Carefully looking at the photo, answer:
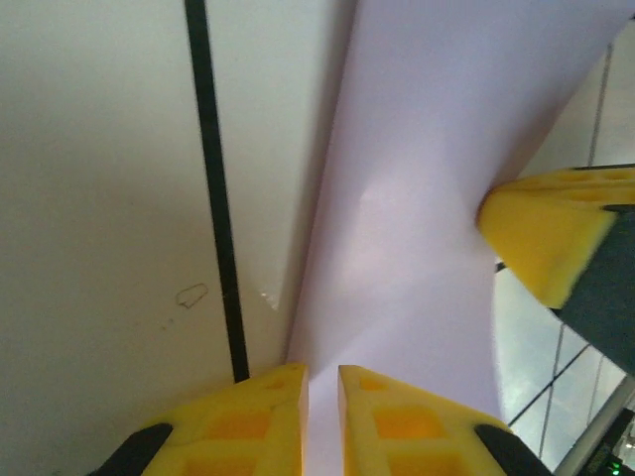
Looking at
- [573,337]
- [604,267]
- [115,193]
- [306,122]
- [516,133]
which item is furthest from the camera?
[573,337]

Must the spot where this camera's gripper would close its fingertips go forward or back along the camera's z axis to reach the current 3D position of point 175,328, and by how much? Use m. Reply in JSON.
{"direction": "back", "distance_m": 0.017}

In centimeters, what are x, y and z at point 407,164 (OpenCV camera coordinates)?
(2.5, -2.1, 10.9)

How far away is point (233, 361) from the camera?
0.087 meters

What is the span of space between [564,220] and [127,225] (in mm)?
113

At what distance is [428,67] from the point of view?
10.6 centimetres

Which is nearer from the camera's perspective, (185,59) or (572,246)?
(185,59)

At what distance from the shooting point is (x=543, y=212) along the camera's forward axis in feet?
0.384

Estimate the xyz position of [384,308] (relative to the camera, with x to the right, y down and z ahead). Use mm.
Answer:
(21, 21, 118)

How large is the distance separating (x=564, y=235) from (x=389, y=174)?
54 mm

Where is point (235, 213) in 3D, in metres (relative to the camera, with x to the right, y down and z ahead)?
(-0.016, -0.005, 0.080)

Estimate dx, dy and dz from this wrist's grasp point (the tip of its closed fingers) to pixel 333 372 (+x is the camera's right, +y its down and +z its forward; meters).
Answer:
(0.004, 0.003, 0.017)

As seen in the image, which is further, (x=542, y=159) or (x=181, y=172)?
(x=542, y=159)

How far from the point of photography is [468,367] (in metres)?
0.161

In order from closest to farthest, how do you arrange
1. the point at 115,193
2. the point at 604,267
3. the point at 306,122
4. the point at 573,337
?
the point at 115,193 → the point at 306,122 → the point at 604,267 → the point at 573,337

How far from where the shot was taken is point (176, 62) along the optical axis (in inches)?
2.61

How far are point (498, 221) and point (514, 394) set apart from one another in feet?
0.391

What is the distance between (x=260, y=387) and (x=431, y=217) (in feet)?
0.244

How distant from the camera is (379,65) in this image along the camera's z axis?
0.095m

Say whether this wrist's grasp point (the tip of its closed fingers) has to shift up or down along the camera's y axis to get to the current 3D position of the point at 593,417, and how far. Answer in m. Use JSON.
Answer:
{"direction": "down", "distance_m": 0.120}

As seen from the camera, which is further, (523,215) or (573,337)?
(573,337)

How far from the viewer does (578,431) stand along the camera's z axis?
1.030 ft

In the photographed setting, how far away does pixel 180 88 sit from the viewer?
6.8 centimetres

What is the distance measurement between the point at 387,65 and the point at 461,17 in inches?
1.33

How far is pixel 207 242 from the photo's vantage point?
3.04 inches

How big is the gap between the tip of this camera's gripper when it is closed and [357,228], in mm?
40

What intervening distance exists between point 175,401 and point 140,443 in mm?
22
